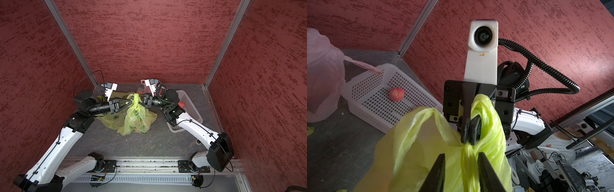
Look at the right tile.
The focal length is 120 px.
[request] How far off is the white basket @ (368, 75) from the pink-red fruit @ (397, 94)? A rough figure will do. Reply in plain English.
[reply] In the real scene, the pink-red fruit @ (397, 94) and the white basket @ (368, 75) are separated by 129 mm, point to point.
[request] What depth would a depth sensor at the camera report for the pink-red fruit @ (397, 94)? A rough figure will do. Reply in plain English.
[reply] The depth of the pink-red fruit @ (397, 94) is 531 mm.
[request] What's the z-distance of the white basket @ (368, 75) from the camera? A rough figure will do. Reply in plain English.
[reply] The camera's distance to the white basket @ (368, 75) comes out to 433 mm.
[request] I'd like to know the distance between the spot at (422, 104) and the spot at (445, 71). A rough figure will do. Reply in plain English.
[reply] Straight-line distance, the spot at (422, 104) to the spot at (445, 71): 294 mm.
